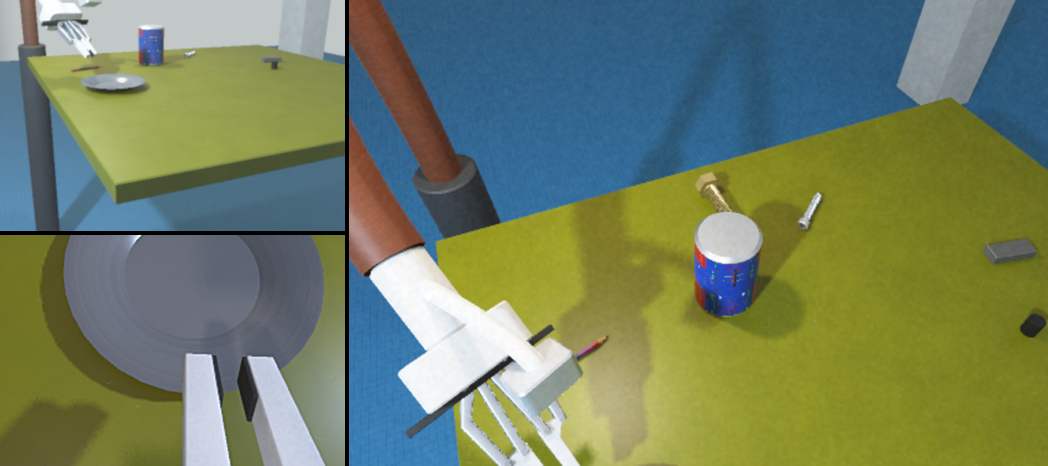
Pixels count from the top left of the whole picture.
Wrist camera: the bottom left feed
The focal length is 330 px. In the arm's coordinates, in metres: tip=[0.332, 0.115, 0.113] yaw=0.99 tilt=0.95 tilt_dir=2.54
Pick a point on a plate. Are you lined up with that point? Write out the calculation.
Plate: pixel (192, 273)
Going straight down, the gripper lands at: (203, 390)
Offset right in the picture ≈ -0.004 m
Offset up in the picture ≈ 0.069 m
Picture right, in the arm's axes = (cos(yaw), sin(yaw)) = (cos(0.99), sin(0.99)) = (0.549, 0.836)
Picture up, in the arm's axes = (-sin(yaw), cos(yaw)) = (-0.836, 0.549)
Move = offset right * picture right + offset up * picture up = -0.004 * (0.549, 0.836) + 0.069 * (-0.836, 0.549) = (-0.060, 0.035) m
New position = tip + move = (0.332, 0.115) + (-0.060, 0.035) = (0.272, 0.150) m
Length of the move = sqrt((-0.060)^2 + 0.035^2) = 0.069 m
Lined up (within 0.02 m)? 0.069 >= 0.02, so no
